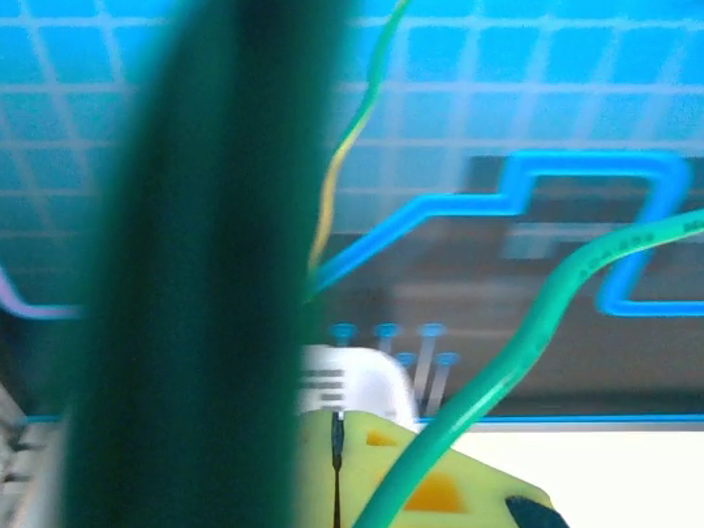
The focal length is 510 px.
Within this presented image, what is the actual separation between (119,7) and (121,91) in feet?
0.15

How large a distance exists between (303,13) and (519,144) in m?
0.15

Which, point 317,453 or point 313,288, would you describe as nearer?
point 317,453

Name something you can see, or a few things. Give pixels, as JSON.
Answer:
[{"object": "blurred dark green strand", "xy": [201, 265]}, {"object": "green cable", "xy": [527, 331]}]

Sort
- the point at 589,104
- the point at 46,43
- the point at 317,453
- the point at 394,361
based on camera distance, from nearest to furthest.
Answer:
the point at 317,453, the point at 46,43, the point at 589,104, the point at 394,361

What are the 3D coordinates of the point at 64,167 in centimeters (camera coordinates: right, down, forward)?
(-17.7, -5.9, 30.3)

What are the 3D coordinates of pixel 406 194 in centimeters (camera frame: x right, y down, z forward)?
(3.5, -4.5, 33.0)

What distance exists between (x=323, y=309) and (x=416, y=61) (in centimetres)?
20.5

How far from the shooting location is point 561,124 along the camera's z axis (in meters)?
0.30

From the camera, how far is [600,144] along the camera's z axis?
0.31 metres

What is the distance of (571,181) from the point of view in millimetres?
329

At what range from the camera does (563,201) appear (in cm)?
34.0

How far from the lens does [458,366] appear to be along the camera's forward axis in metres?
0.47

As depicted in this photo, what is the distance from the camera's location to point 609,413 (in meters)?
0.53

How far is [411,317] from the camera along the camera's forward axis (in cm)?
41.4

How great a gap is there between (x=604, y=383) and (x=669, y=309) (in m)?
0.11

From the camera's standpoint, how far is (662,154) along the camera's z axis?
1.043 feet

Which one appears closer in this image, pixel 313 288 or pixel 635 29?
pixel 635 29
